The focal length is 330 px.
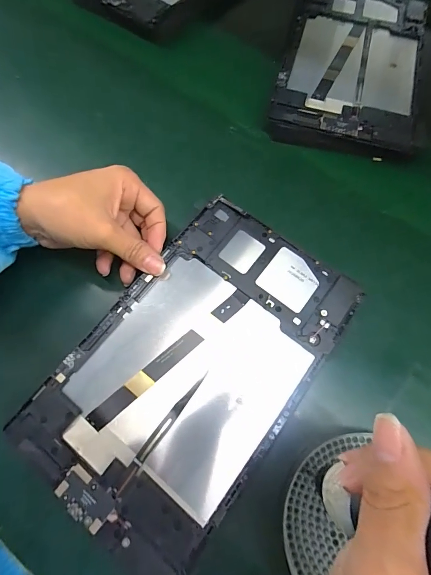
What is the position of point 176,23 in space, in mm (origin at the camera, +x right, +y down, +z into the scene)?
(-48, -325, 386)

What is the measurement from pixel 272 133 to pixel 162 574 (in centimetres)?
36.2

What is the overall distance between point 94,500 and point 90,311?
0.139 meters

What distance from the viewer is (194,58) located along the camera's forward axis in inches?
16.42

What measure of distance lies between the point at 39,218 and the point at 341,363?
0.250m

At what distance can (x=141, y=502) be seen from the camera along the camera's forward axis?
0.736 ft

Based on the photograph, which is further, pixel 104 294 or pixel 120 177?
pixel 104 294

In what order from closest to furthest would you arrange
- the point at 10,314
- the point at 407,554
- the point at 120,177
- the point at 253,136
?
the point at 407,554, the point at 120,177, the point at 10,314, the point at 253,136

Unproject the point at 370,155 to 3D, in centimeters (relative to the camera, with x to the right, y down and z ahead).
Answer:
(16.1, -13.8, 33.5)

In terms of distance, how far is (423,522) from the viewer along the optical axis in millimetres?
123

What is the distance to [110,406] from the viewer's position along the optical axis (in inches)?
9.57

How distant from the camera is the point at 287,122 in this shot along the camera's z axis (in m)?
0.323

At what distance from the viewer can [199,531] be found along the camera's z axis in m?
0.220

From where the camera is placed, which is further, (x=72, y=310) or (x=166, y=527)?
(x=72, y=310)

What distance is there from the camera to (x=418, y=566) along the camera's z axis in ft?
0.395

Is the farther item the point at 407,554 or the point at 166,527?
the point at 166,527

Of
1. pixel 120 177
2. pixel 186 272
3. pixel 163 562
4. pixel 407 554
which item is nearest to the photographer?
pixel 407 554

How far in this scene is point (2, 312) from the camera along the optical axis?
28.3 centimetres

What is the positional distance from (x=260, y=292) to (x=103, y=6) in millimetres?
410

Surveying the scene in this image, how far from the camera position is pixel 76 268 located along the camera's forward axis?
29.0 centimetres

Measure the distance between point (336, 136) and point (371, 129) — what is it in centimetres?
3.4

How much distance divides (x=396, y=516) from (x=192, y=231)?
217 mm

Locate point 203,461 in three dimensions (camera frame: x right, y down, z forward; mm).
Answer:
(-14, 208, 426)
